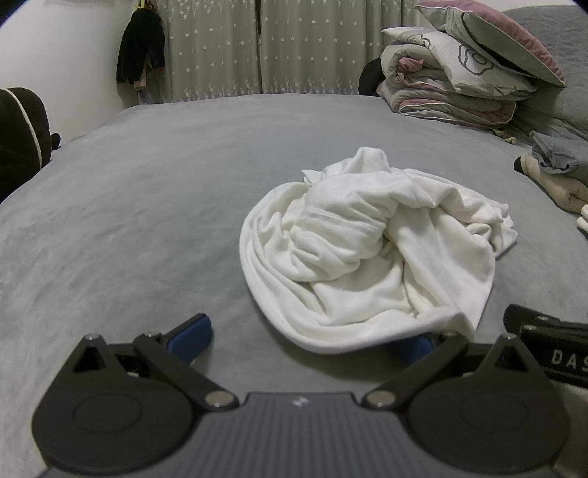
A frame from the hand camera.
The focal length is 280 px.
From the viewpoint of this shot, is the spot at pixel (157, 366) under 0.05 metres away? Write 1 for yes and 0 for no. 0
Identify the one closer to the camera: the grey bed cover seen at (129, 221) or the crumpled white garment seen at (371, 250). The crumpled white garment
Which is farther from the spot the photo was taken from, the spot at pixel (461, 94) or the spot at pixel (288, 50)? The spot at pixel (288, 50)
Which one is less deep in the scene, the spot at pixel (101, 225) or the spot at pixel (200, 60)? The spot at pixel (101, 225)
What is the direct line distance between the crumpled white garment seen at (371, 250) and the grey bed cover seen at (129, 221)? Round it. About 0.24 metres
what is distance of the spot at pixel (138, 44) to the camera
Round it. About 1.54 metres
